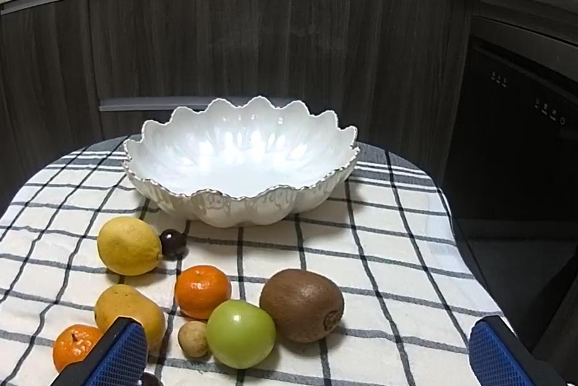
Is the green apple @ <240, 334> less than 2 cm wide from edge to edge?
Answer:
No.
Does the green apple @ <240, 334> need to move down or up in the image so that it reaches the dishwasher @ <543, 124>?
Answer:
up
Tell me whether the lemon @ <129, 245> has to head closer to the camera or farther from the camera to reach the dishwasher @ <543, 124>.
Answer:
farther
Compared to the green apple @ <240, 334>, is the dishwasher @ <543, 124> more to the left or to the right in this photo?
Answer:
right
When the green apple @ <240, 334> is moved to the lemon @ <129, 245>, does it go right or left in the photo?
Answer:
left
